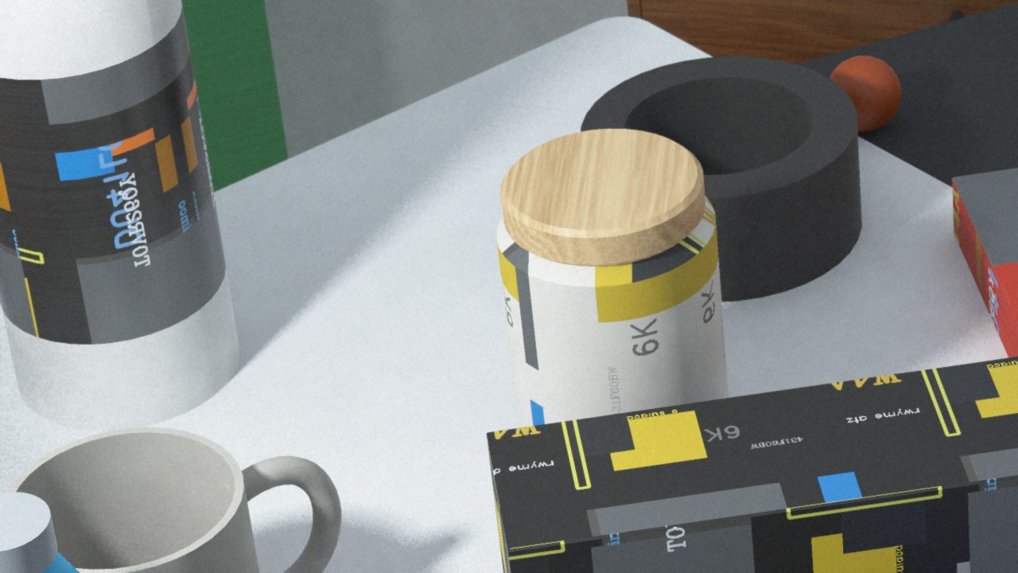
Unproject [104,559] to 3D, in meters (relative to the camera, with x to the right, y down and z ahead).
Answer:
(-0.140, 0.094, 1.195)

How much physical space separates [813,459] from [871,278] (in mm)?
229

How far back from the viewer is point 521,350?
1226mm

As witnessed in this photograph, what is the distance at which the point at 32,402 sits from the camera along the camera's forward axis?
133.3cm

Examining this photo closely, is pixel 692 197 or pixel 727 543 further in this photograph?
pixel 692 197

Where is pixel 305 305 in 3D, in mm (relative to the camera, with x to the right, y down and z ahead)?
(-82, 8, 1380)

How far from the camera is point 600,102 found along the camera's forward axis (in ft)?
4.585

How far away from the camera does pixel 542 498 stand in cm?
113.7

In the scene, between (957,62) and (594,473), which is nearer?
(594,473)

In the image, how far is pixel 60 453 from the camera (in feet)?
3.821

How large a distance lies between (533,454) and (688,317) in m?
0.087

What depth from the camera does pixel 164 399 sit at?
131.7 cm

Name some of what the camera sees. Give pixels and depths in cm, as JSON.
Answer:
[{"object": "jar", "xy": [610, 278], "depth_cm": 118.9}]

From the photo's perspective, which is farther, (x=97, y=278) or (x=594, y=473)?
(x=97, y=278)

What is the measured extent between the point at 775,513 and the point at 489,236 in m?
0.320

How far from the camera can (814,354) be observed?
1317 mm

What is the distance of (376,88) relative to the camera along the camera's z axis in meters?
3.001

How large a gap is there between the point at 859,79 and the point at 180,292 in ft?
1.028
